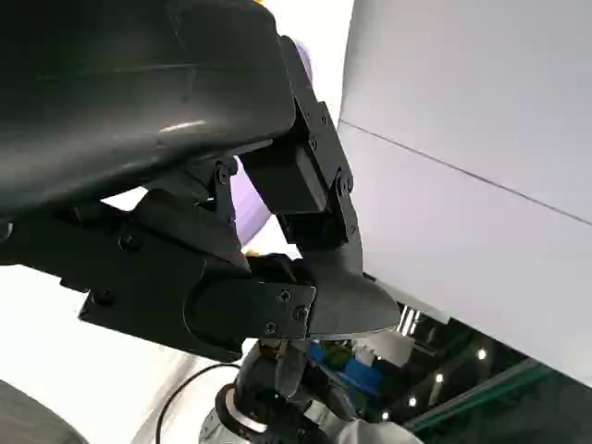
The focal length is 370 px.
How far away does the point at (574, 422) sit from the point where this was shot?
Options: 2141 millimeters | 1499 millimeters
2141 millimeters
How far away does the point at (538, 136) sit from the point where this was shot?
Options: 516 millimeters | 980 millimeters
516 millimeters
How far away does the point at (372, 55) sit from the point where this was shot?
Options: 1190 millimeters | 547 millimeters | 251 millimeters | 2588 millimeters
547 millimeters
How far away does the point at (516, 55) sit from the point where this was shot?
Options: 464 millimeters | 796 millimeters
464 millimeters
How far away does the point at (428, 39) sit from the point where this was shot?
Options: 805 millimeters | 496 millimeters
496 millimeters
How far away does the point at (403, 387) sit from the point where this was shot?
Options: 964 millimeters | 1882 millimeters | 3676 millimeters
3676 millimeters
